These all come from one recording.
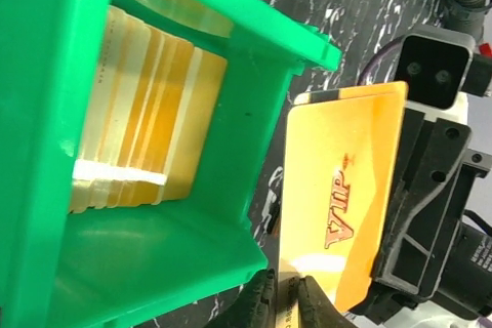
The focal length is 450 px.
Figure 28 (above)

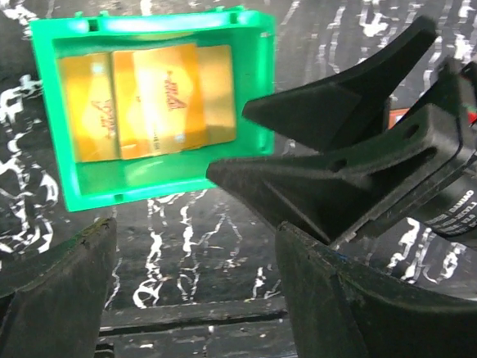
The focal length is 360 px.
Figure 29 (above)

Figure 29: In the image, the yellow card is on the left.
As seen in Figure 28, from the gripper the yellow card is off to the right.
